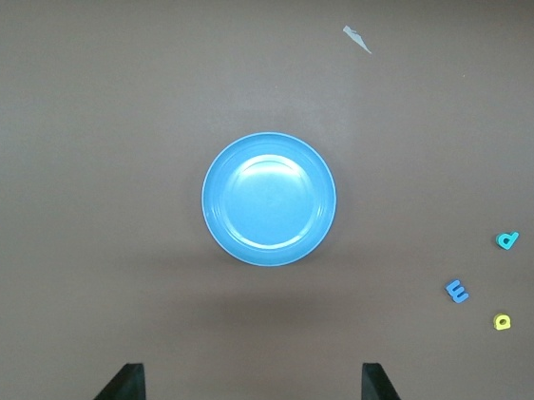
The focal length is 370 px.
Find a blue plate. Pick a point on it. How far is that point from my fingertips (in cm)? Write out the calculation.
Where the fingertips would meet: pixel (254, 371), depth ≈ 16.4 cm
Blue plate: pixel (269, 189), depth ≈ 55.8 cm
Ahead = object depth - fingertip depth = 55.8 - 16.4 = 39.4 cm
Right of the fingertips ≈ -0.2 cm
Down from the fingertips ≈ -12.7 cm
Distance = √(ahead² + right² + down²) = √(39.4² + (-0.2)² + (-12.7)²) = 41.4 cm
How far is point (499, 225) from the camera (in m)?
0.58
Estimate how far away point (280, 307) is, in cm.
59.0
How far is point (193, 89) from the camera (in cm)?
54.1
